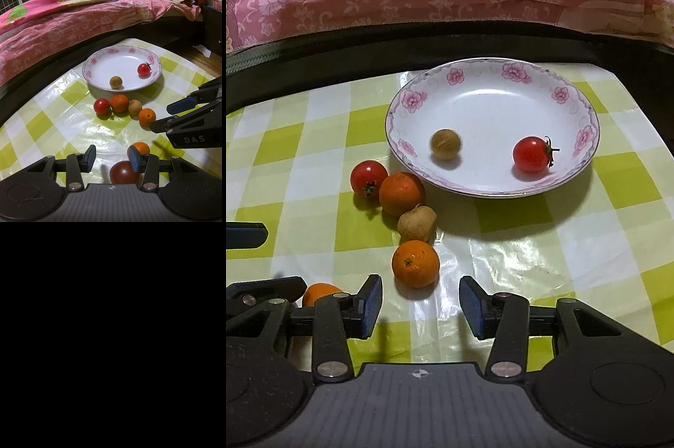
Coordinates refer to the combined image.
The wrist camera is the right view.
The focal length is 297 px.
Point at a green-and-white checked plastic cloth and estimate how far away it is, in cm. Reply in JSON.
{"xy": [620, 248], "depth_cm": 18.3}
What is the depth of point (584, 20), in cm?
26.4
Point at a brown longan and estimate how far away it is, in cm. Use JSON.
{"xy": [445, 145], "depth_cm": 23.0}
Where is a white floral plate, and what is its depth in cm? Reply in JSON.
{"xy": [500, 69], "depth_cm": 28.3}
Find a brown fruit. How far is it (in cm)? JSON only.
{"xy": [417, 223], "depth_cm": 19.8}
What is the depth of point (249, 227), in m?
0.170
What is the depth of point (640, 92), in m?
0.324
